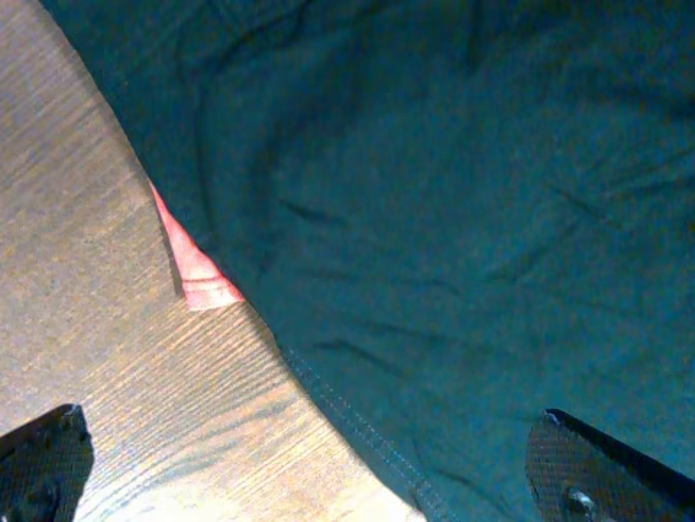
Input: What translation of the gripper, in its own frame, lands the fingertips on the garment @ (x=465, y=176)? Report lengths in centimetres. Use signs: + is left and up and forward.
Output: [-7.7, 1.2, 15.8]
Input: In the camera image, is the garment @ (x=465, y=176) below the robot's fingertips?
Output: no
